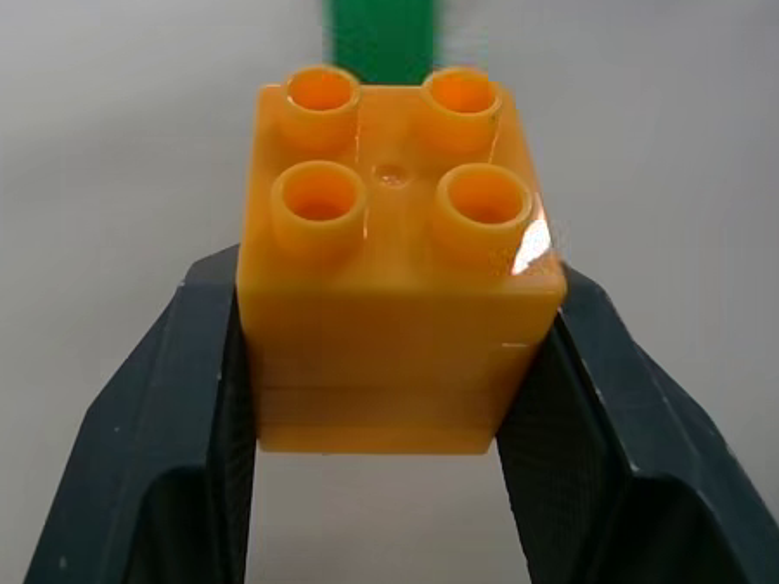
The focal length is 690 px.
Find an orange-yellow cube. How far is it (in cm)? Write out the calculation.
Pixel: (400, 279)
Edge pixels: (239, 259), (558, 259)
Span in the image = 558 - 239 = 319 px
Real span ≈ 3.2 cm
Distance from the camera = focal length · real span / span in the image = 690 · 3.2 / 319 = 6.9 cm
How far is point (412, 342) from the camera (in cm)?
7.1
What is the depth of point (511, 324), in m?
0.069
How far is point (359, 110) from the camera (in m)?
0.085
